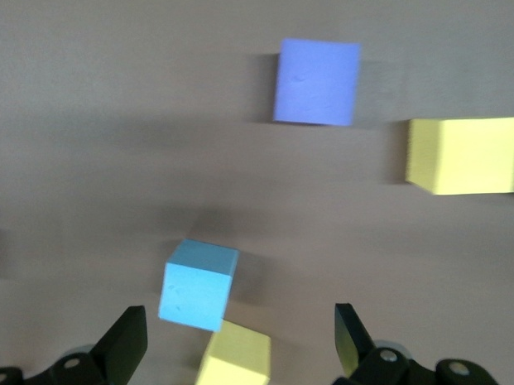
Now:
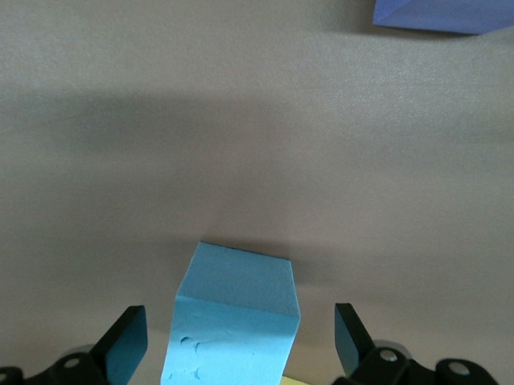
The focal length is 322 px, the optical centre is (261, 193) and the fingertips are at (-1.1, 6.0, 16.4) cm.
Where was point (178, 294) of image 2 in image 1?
[168, 262]
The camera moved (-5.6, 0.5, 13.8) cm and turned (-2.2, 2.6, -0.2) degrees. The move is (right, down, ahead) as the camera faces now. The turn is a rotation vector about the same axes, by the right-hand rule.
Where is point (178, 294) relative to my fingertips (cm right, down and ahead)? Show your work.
In image 1: (168, 262)
Lens distortion: small
Corrected for the turn = (168, 262) rotated by (2.2, -2.6, 0.2) degrees = (152, 250)
Disparity in y = 250 − 294 = -44 px
Pixels from centre = 250 − 193 = 57 px
Depth = (focal length × move down − pixels from centre × move ahead) / disparity = (322 × 0.5 − 57 × 13.8) / (-44) = (161 − 786.6) / (-44) = -625.6 / (-44) = 14.2 cm
Right of the camera = (x − centre x) × depth / focal length = (178 − 261) × 14.2 / 322 = -3.7 cm
Down from the camera = (y − centre y) × depth / focal length = (294 − 193) × 14.2 / 322 = 4.5 cm
Offset = (right, down, depth) − fingertips = (-3.7, 4.5, 14.2) − (-1.1, 6.0, 16.4) = (-2.6, -1.5, -2.2) cm
Is that point where the fingertips would close? maybe
